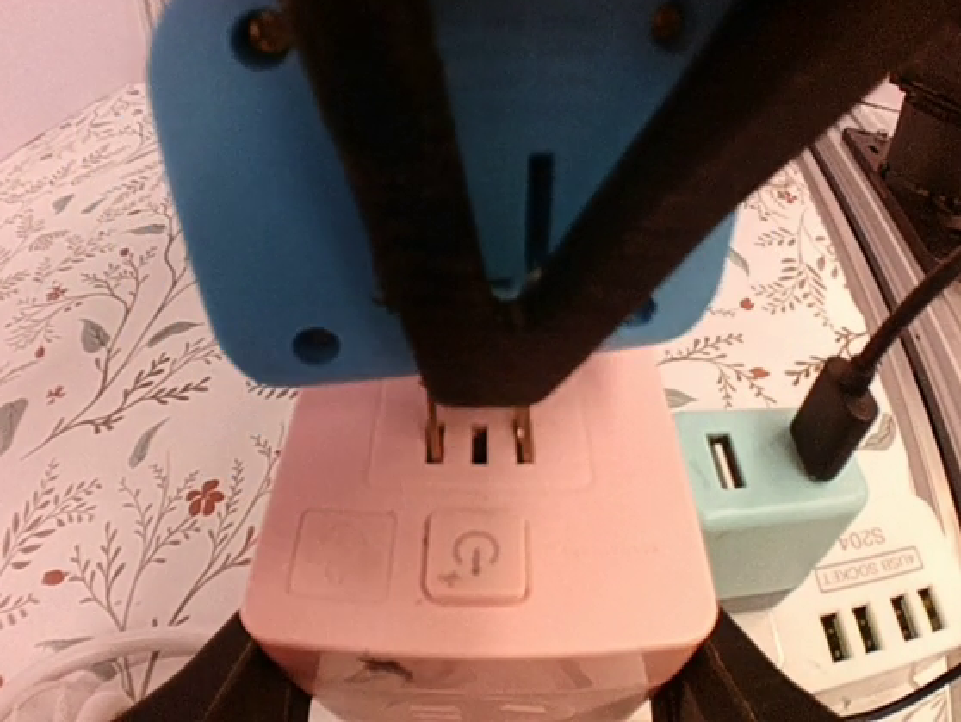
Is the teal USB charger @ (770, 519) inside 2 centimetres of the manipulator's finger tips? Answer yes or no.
no
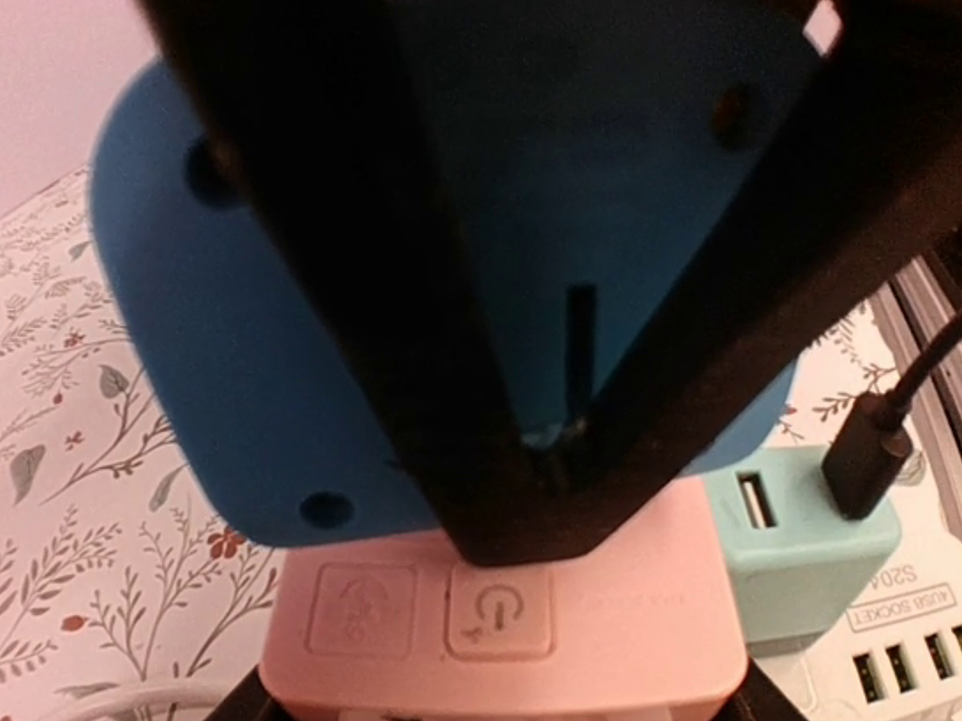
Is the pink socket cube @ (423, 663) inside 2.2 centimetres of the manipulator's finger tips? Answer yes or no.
no
